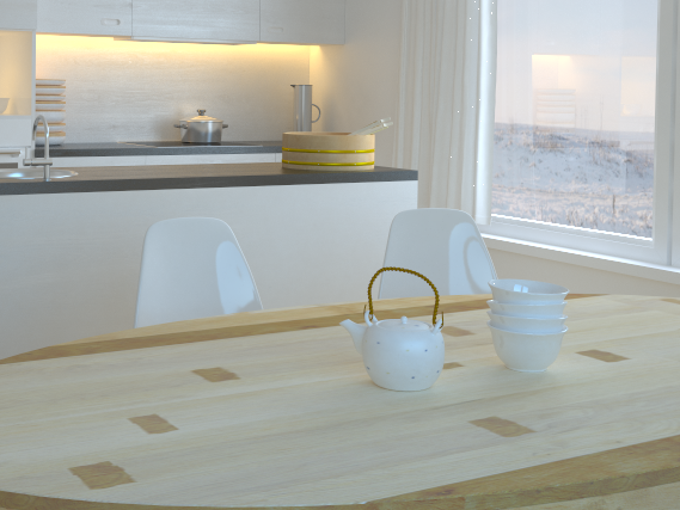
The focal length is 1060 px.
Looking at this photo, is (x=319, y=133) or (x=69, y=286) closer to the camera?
(x=69, y=286)

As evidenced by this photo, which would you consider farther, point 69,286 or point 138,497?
point 69,286

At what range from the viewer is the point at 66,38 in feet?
18.9

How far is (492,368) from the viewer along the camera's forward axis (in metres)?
2.11

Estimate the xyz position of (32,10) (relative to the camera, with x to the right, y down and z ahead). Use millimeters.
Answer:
(-1518, -1204, 5035)

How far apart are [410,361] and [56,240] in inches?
73.6

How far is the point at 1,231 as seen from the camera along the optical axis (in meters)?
3.32

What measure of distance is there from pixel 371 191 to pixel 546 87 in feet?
4.84

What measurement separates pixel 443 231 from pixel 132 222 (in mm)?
1054

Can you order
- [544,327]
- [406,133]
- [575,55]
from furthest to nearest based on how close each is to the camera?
[406,133]
[575,55]
[544,327]

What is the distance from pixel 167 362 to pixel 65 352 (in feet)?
0.72

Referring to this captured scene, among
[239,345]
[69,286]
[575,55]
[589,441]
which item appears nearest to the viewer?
[589,441]

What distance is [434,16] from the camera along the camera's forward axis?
5.53 metres

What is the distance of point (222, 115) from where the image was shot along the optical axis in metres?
6.38

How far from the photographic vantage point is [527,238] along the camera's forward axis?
532 centimetres

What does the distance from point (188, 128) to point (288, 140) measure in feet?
6.42

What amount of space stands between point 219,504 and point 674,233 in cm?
360

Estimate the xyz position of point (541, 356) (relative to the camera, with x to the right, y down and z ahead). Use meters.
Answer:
(0.37, 0.19, 2.07)

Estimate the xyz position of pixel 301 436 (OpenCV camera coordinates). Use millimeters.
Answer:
(-60, 274, 1661)

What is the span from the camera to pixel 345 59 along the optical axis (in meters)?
6.35

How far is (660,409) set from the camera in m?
1.89

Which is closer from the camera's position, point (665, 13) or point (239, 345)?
point (239, 345)

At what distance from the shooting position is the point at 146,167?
13.4ft
